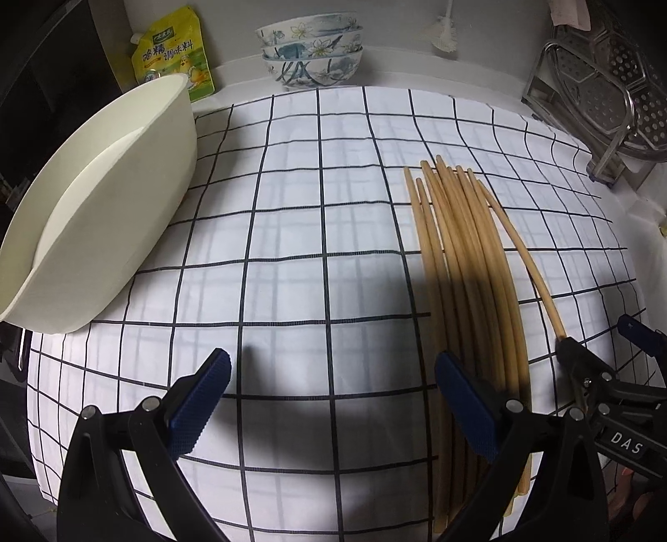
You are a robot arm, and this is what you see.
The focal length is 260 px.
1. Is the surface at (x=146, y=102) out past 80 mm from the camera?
yes
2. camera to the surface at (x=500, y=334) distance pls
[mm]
123 mm
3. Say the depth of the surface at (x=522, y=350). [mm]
117 mm
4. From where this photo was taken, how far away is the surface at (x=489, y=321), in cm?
12.6 cm
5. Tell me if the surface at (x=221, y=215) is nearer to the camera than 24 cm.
yes
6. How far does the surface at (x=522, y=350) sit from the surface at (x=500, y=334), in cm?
1.9 cm
